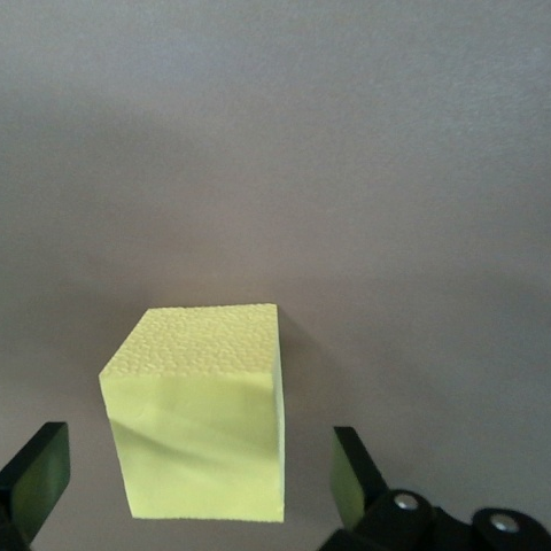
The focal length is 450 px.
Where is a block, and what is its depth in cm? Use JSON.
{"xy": [193, 395], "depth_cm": 14.1}
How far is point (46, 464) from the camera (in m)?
0.132
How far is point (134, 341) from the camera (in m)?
0.169
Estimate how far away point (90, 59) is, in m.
0.173
